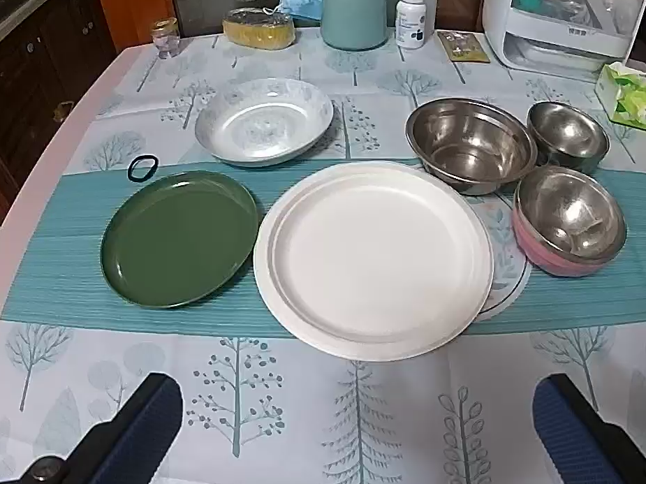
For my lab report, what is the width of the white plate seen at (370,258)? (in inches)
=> 8.9 in
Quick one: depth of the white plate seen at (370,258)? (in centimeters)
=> 41.4 cm, roughly.
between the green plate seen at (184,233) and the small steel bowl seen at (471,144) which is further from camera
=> Probably the small steel bowl.
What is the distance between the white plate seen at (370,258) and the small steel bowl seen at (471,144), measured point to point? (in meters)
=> approx 0.209 m
